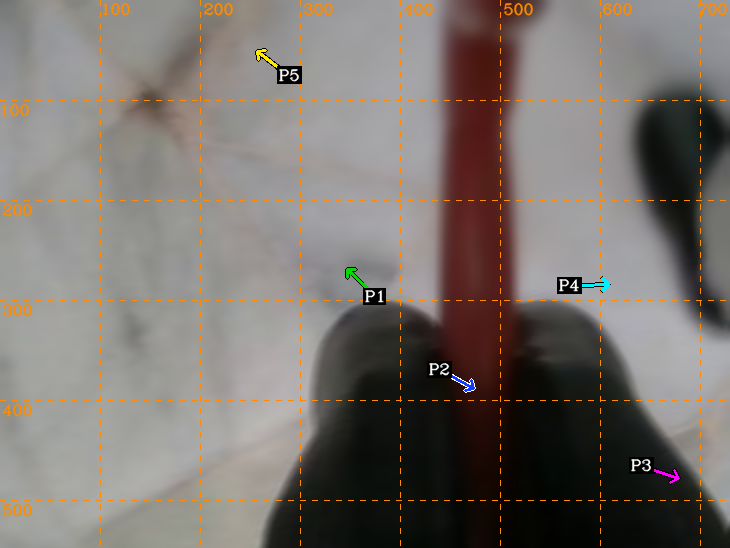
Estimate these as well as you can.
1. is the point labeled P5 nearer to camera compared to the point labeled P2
no
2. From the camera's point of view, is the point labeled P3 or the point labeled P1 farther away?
The point labeled P1 is deeper.
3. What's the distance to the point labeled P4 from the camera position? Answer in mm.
Approximately 602 mm.
